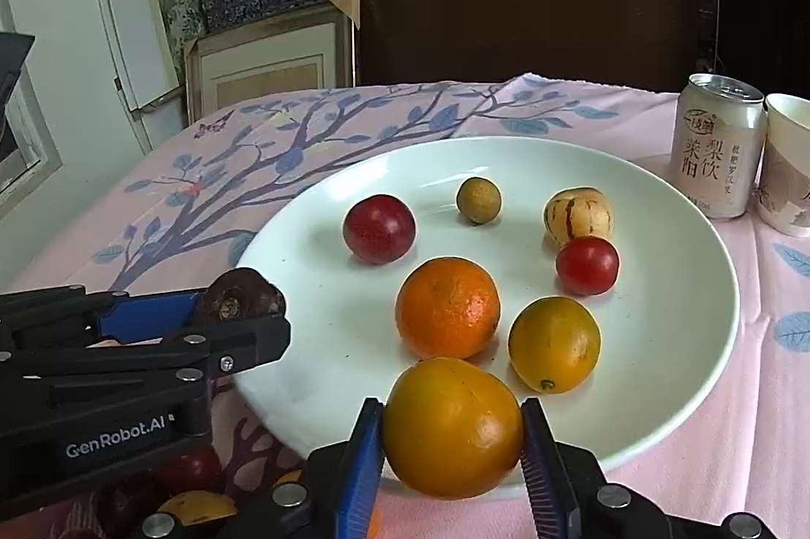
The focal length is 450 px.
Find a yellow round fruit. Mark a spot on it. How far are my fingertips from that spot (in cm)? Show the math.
Where the fingertips would meet: at (457, 421), depth: about 12.9 cm
Yellow round fruit: at (553, 342), depth: about 16.4 cm
Ahead = object depth - fingertip depth = 16.4 - 12.9 = 3.5 cm
Right of the fingertips: about 3.6 cm
Down from the fingertips: about -2.0 cm
Distance = sqrt(ahead^2 + right^2 + down^2) = sqrt(3.5^2 + 3.6^2 + (-2.0)^2) = 5.4 cm
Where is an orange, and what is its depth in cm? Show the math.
Location: (448, 302)
Opposite edges: (395, 307), (499, 307)
Span in pixels = 499 - 395 = 104 px
Physical span: about 4.4 cm
Distance = focal length * physical span / span in pixels = 450 * 4.4 / 104 = 19.0 cm
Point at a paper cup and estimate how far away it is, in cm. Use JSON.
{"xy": [809, 141], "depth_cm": 19.5}
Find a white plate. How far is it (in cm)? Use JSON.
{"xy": [667, 318], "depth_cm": 19.7}
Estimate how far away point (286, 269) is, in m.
0.248
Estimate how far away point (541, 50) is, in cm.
91.1
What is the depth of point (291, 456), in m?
0.179
